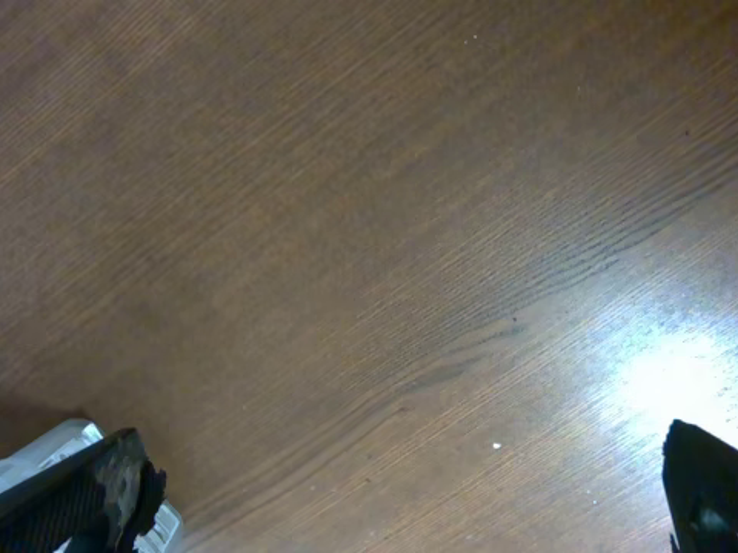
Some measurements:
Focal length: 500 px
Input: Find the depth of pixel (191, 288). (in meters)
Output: 0.329
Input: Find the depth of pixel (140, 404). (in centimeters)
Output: 34.2
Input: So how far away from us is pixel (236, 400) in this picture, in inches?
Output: 13.4
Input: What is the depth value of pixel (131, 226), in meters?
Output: 0.323
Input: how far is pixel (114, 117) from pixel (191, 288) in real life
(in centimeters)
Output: 11.6
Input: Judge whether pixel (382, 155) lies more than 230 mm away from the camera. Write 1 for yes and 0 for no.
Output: 1
